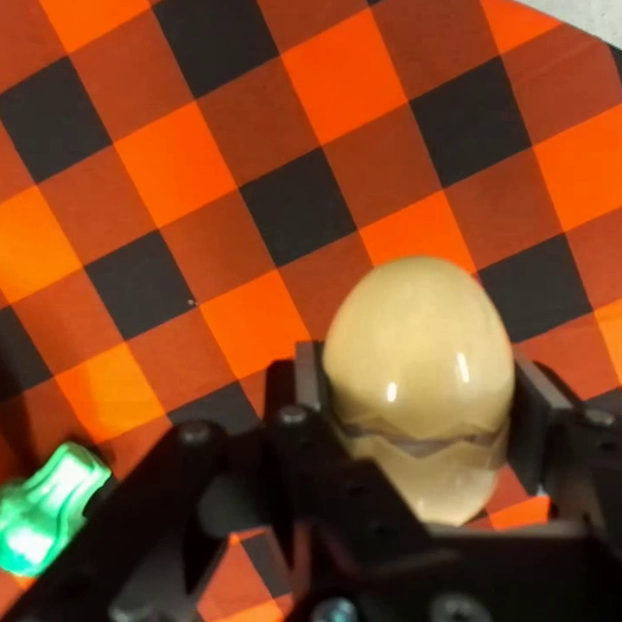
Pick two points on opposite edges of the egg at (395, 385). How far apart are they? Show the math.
Physical span ≈ 4.1 cm
Edges: (327, 377), (511, 399)
Span in pixels = sqrt((511 - 327)^2 + (399 - 377)^2) = 185 px
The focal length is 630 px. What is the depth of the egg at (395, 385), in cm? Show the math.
Distance from the camera = focal length * physical span / span in pixels = 630 * 4.1 / 185 = 14.0 cm
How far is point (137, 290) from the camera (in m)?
0.299
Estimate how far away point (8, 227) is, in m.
0.293
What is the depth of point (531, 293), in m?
0.293
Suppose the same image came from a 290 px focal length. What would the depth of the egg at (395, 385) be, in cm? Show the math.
Distance from the camera = focal length * physical span / span in pixels = 290 * 4.1 / 185 = 6.4 cm
